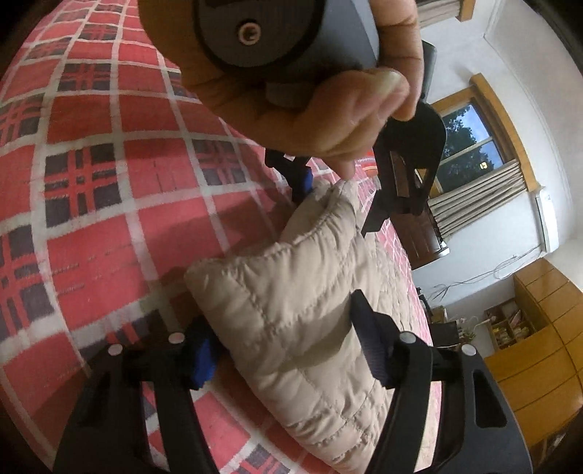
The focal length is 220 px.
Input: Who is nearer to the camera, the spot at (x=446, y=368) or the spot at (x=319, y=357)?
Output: the spot at (x=446, y=368)
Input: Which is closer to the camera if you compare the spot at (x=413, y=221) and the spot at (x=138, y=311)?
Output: the spot at (x=138, y=311)
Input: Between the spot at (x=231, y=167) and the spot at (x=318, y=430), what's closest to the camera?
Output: the spot at (x=318, y=430)
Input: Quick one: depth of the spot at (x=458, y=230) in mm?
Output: 2128 mm
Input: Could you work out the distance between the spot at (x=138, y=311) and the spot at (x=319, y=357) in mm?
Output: 86 mm
